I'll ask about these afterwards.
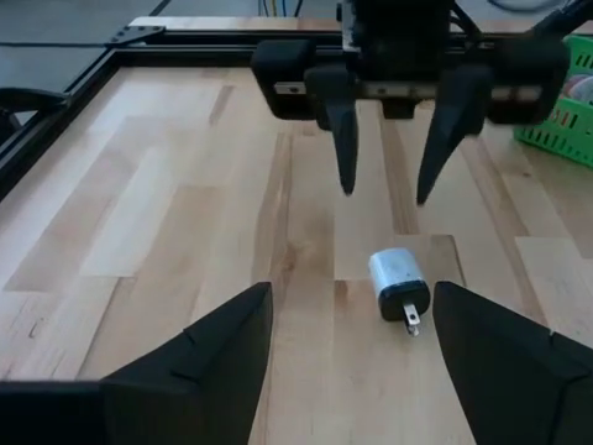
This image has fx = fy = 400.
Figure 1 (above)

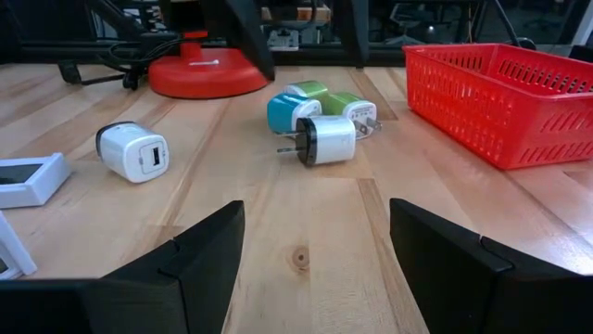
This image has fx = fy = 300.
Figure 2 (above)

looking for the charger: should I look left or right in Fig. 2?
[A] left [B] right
A

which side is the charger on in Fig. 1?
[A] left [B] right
B

